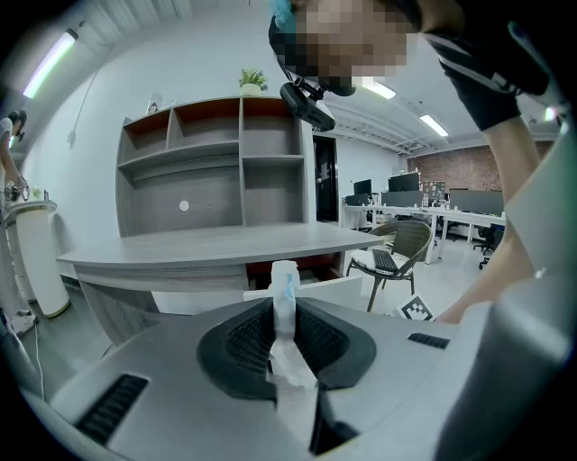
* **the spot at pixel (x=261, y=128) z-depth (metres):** 0.568
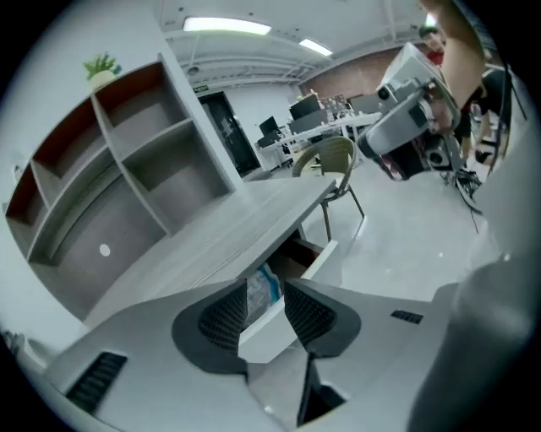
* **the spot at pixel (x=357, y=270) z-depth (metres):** 0.772
